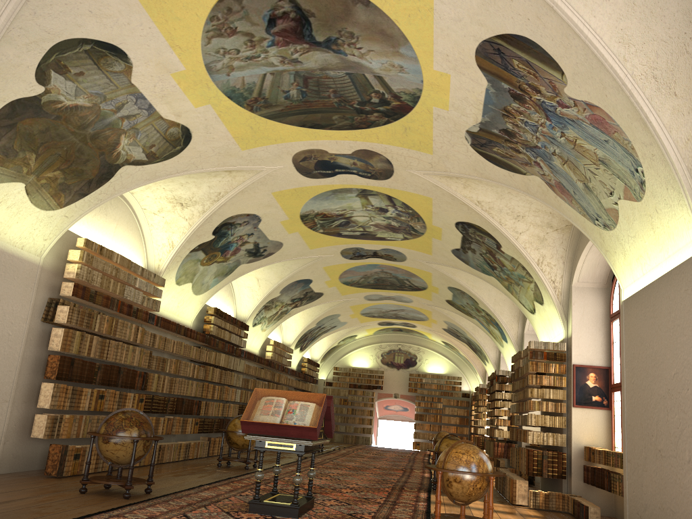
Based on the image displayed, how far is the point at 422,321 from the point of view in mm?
34295

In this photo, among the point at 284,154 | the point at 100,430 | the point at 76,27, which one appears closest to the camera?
the point at 76,27

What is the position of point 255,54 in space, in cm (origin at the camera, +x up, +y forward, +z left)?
(368, 1016, 153)

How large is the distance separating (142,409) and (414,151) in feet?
30.9

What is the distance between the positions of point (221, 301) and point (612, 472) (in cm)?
1475

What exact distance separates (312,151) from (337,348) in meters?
28.2

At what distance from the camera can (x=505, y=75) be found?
29.3 feet

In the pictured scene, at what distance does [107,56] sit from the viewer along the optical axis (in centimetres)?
955

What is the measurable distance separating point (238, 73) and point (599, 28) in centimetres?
612

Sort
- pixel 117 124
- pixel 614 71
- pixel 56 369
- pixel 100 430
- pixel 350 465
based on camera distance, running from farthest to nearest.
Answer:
pixel 350 465
pixel 56 369
pixel 117 124
pixel 100 430
pixel 614 71

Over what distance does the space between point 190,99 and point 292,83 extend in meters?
1.96

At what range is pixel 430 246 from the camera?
63.8ft

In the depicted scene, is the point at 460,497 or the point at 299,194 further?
the point at 299,194

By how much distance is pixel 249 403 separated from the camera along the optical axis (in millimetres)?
9898

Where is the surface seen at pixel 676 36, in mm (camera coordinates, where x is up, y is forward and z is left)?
(2728, 6947, -3835)

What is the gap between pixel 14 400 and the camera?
457 inches

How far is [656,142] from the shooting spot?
7501 mm

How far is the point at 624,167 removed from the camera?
8528 millimetres

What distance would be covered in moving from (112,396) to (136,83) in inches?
290

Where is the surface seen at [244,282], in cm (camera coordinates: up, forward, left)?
(-42, 2339, 394)

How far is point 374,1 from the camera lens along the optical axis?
8.52 meters

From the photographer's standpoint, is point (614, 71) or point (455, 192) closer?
point (614, 71)

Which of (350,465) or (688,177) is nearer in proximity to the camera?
(688,177)
